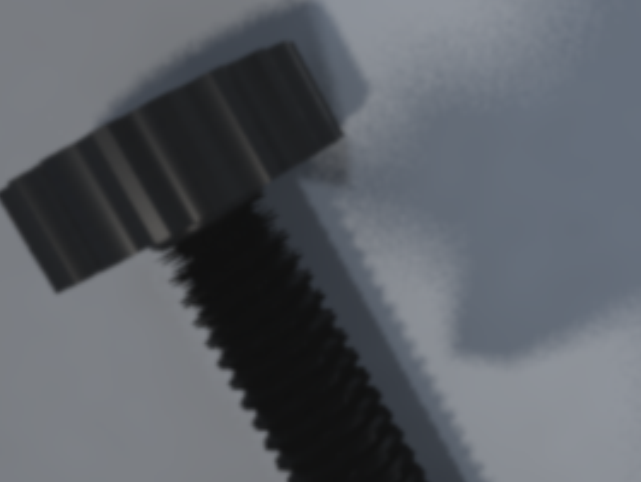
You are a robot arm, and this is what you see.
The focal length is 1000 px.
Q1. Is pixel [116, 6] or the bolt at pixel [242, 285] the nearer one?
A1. That would be the bolt at pixel [242, 285].

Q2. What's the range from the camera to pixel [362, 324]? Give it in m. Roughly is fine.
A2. 0.18 m, roughly.

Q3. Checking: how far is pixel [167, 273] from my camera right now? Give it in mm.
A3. Roughly 184 mm.

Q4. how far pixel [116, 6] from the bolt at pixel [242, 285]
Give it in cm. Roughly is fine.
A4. Roughly 6 cm.

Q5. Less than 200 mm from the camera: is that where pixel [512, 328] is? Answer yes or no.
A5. Yes.

